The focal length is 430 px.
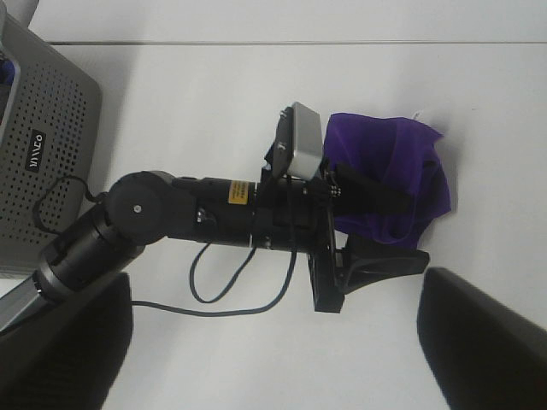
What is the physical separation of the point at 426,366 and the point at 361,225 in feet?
0.510

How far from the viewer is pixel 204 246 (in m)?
0.560

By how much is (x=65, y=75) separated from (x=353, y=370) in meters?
0.566

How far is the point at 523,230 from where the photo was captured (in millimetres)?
442

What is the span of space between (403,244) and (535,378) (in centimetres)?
40.6

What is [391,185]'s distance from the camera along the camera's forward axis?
0.475 meters

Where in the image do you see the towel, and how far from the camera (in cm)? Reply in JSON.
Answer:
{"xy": [390, 167], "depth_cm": 48.0}

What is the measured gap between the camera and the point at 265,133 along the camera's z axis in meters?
0.586

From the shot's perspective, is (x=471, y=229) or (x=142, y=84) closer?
(x=471, y=229)

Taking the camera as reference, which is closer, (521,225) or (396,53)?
(521,225)

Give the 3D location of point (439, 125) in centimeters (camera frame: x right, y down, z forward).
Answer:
(19.6, -7.7, 50.8)

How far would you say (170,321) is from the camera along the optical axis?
549 mm

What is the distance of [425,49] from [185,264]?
1.361 feet

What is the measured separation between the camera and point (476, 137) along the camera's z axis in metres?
0.488

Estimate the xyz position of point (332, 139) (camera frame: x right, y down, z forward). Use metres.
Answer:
(0.071, -0.061, 0.517)

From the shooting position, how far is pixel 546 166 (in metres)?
0.453

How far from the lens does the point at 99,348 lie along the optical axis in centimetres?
9.9

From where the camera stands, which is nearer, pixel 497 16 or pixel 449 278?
pixel 449 278
